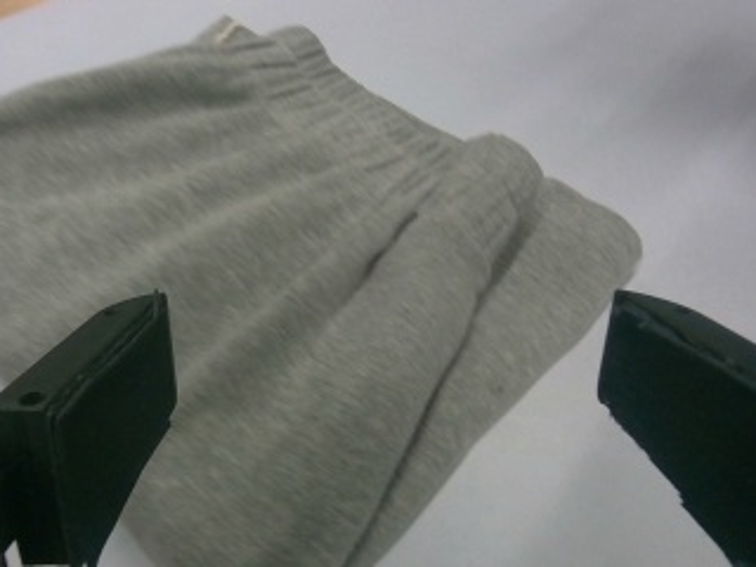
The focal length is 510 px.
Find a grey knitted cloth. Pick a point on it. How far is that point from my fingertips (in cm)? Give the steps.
Where the fingertips would meet: at (386, 318), depth ≈ 11.4 cm
Grey knitted cloth: at (386, 272), depth ≈ 16.4 cm
Ahead = object depth − fingertip depth = 16.4 − 11.4 = 5.0 cm
Right of the fingertips ≈ 0.4 cm
Down from the fingertips ≈ -1.1 cm
Straight-line distance = √(ahead² + right² + down²) = √(5.0² + 0.4² + (-1.1)²) = 5.1 cm
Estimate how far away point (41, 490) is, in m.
0.061
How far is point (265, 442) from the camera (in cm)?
14.0
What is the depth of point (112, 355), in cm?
7.5
